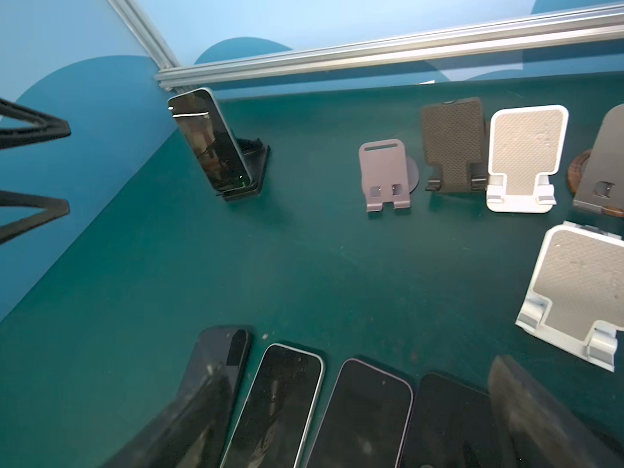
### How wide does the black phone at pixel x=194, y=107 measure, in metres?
around 0.066 m

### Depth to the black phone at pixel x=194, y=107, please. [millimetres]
around 412 mm

